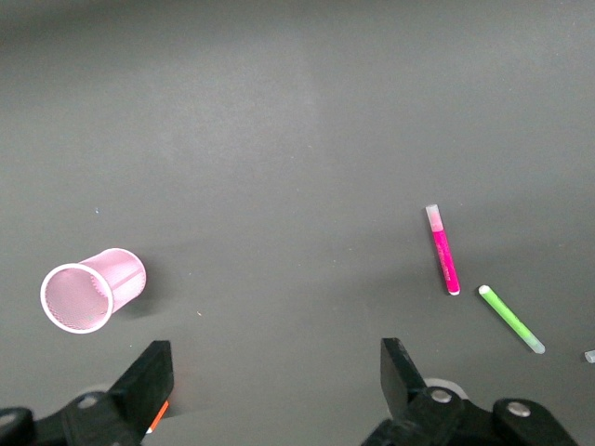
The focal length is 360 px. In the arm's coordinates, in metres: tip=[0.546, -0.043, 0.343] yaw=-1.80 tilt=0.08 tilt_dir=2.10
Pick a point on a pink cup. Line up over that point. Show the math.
Pink cup: at (81, 293)
Where the gripper would land: (307, 236)
Gap right in the image ≈ -0.310 m
Gap up in the image ≈ -0.068 m
Image right, in the arm's axes = (cos(yaw), sin(yaw)) = (cos(-1.80), sin(-1.80)) = (-0.227, -0.974)
Image up, in the arm's axes = (-sin(yaw), cos(yaw)) = (0.974, -0.227)
Move = gap right * image right + gap up * image up = -0.310 * (-0.227, -0.974) + (-0.068) * (0.974, -0.227) = (0.004, 0.317) m
New position = tip + move = (0.546, -0.043) + (0.004, 0.317) = (0.550, 0.274) m
Length of the move = sqrt(0.004^2 + 0.317^2) = 0.317 m
Lined up already (within 0.02 m)? 0.317 >= 0.02, so no
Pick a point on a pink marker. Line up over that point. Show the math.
Pink marker: at (441, 241)
Where the gripper would land: (307, 236)
Gap right in the image ≈ 0.185 m
Gap up in the image ≈ -0.008 m
Image right, in the arm's axes = (cos(yaw), sin(yaw)) = (cos(-1.80), sin(-1.80)) = (-0.227, -0.974)
Image up, in the arm's axes = (-sin(yaw), cos(yaw)) = (0.974, -0.227)
Move = gap right * image right + gap up * image up = 0.185 * (-0.227, -0.974) + (-0.008) * (0.974, -0.227) = (-0.050, -0.178) m
New position = tip + move = (0.546, -0.043) + (-0.050, -0.178) = (0.496, -0.221) m
Length of the move = sqrt((-0.050)^2 + (-0.178)^2) = 0.185 m
Lined up already (within 0.02 m)? 0.185 >= 0.02, so no
